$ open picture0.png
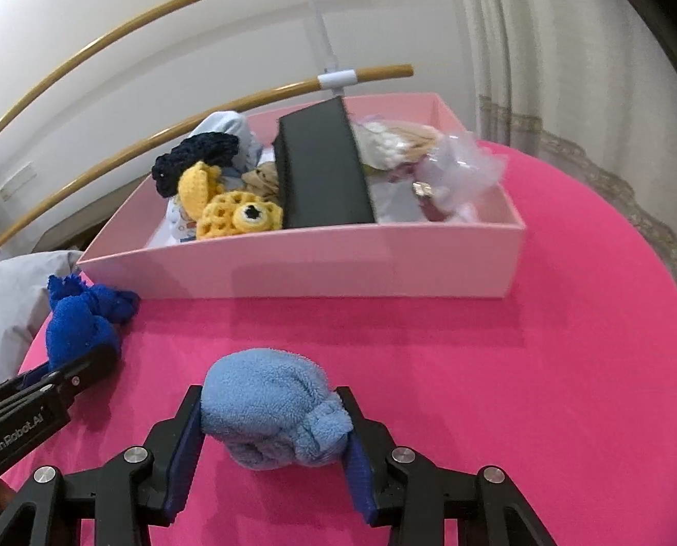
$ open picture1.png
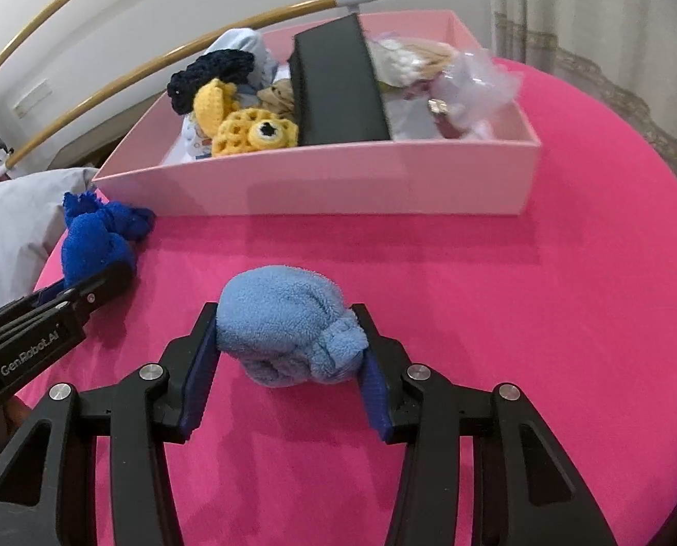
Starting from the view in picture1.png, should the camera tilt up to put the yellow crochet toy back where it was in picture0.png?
yes
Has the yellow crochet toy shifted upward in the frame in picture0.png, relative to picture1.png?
no
